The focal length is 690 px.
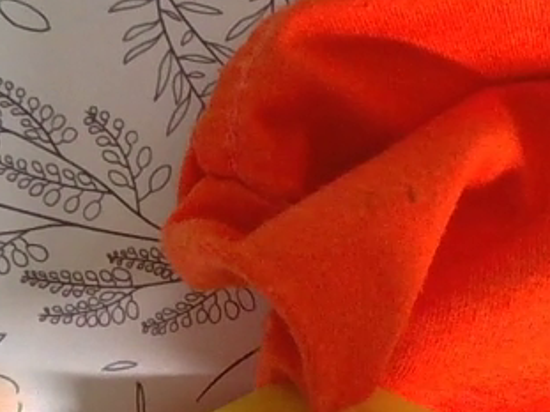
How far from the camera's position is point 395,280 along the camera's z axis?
0.309 ft

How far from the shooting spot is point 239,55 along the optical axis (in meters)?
0.11

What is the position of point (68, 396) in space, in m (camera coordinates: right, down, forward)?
(-0.034, 0.031, 0.117)

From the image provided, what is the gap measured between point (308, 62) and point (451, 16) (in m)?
0.02

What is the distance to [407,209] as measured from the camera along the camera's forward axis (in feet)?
0.32

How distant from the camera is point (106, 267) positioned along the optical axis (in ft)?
0.38

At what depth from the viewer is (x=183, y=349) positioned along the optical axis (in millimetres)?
120

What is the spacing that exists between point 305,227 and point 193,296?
3.3 cm

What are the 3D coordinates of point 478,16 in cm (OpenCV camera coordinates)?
(3.2, -3.0, 10.7)

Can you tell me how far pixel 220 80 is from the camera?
0.11m

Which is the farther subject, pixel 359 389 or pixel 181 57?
pixel 181 57

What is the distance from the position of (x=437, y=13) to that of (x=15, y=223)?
0.07 metres

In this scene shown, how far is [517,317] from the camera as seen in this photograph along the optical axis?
11.0 cm

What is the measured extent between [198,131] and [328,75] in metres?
0.02

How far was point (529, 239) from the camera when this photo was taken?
0.363ft

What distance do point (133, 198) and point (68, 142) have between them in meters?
0.01

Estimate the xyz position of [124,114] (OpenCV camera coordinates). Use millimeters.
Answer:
(-24, -15, 110)

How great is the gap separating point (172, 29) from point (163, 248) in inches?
1.39

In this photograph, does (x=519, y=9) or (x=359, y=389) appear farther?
(x=519, y=9)

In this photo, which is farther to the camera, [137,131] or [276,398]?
[137,131]

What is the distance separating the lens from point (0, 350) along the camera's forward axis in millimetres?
113
